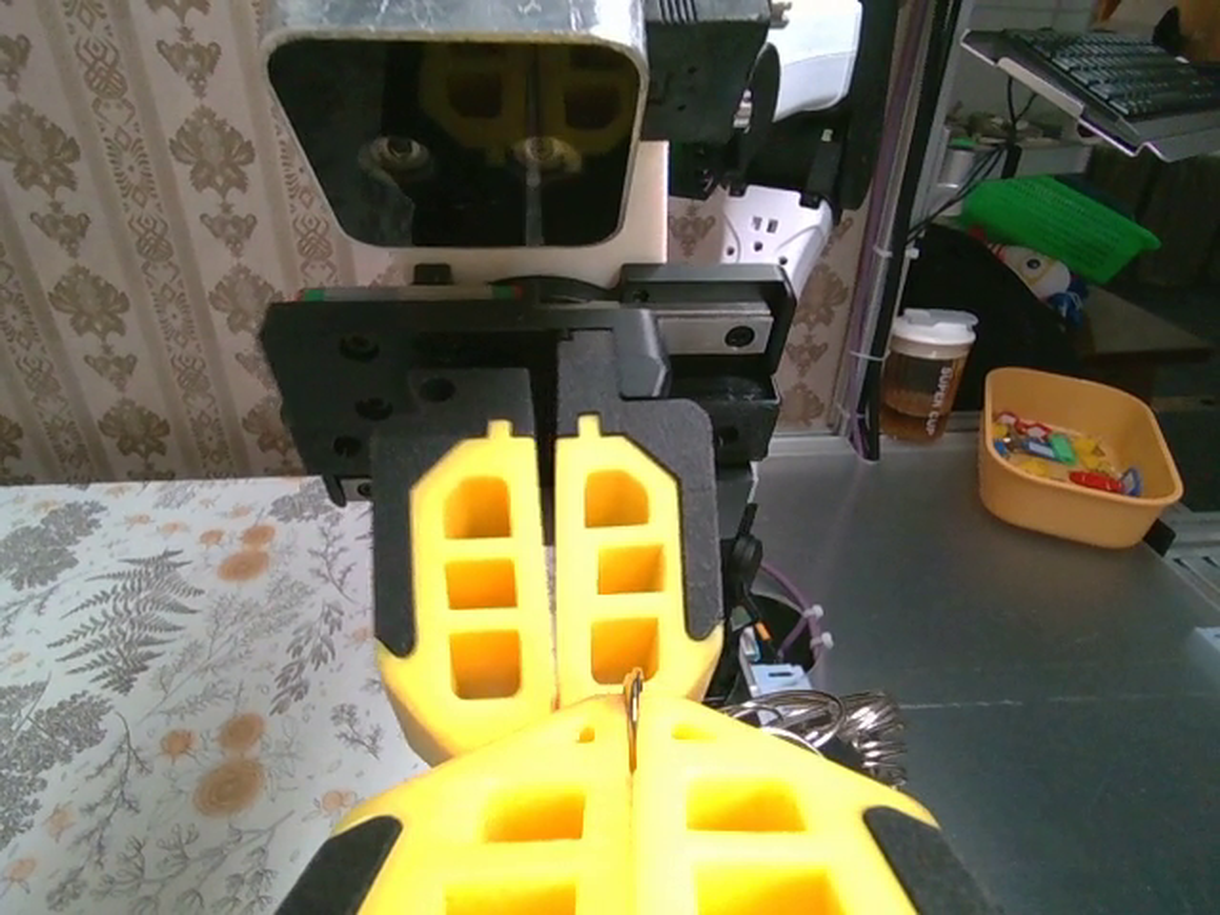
Q1. Would rotating the camera to the left push the yellow bin near (x=1064, y=509) further from the centre of view?
A1. Yes

Q2. If the cup were knocked straight sideways toward the closer of the photo's left and right edges, which edge would it head for, left or right?
A2. Right

